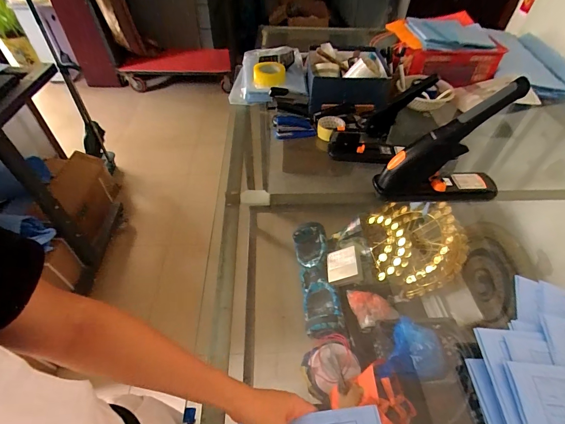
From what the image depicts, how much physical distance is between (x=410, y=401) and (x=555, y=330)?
60.9 cm

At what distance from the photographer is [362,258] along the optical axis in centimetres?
158.9

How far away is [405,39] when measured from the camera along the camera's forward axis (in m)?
1.208

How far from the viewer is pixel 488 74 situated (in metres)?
1.237

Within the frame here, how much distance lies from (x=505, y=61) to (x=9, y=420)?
1.898 m

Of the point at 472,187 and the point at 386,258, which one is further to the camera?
the point at 386,258

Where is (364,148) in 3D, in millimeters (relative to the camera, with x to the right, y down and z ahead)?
(251, -194, 942)

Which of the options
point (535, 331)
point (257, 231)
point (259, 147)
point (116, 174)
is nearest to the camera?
point (535, 331)

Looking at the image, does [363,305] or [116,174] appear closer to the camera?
[363,305]

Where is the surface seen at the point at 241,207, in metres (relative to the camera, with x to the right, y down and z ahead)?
(-0.116, -0.012, 0.862)

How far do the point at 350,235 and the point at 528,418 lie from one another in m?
1.251

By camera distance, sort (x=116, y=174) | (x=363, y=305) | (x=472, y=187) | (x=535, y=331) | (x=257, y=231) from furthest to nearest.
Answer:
(x=116, y=174)
(x=257, y=231)
(x=363, y=305)
(x=472, y=187)
(x=535, y=331)

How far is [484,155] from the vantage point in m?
1.507

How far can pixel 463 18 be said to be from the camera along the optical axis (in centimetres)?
117.7

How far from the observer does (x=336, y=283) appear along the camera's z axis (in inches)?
61.97

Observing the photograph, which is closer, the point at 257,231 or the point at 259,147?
the point at 259,147

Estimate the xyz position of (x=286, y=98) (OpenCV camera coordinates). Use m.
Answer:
(0.014, -0.423, 1.154)

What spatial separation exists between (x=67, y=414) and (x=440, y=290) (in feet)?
5.455

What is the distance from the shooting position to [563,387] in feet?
1.603

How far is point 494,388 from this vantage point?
503mm

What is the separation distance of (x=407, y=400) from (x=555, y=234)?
41.86 inches

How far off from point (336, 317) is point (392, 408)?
481 mm

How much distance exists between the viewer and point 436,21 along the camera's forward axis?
1.122 meters
